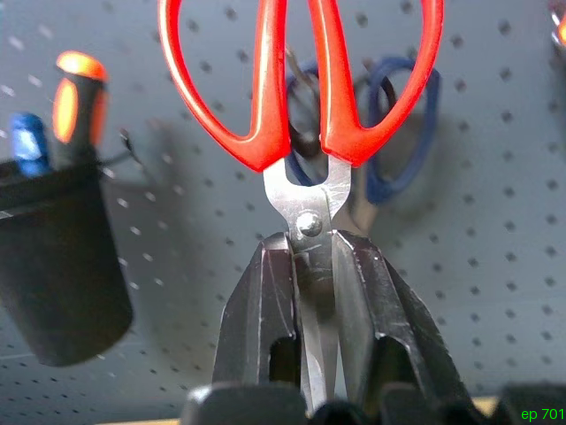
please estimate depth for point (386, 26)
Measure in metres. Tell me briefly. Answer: Roughly 0.217 m.
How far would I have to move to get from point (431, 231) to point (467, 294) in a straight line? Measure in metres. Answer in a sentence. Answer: It comes to 0.069 m.
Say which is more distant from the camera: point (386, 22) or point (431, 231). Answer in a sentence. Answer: My answer is point (431, 231).
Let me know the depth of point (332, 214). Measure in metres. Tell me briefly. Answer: Somewhere near 0.099 m.
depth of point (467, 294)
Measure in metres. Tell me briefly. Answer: Around 0.282 m.
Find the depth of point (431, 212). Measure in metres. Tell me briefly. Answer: About 0.255 m from the camera.
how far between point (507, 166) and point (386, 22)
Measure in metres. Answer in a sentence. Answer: That's roughly 0.128 m.
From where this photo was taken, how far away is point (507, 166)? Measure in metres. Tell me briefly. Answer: Around 0.239 m.
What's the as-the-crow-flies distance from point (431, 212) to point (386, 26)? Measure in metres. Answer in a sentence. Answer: I get 0.131 m.
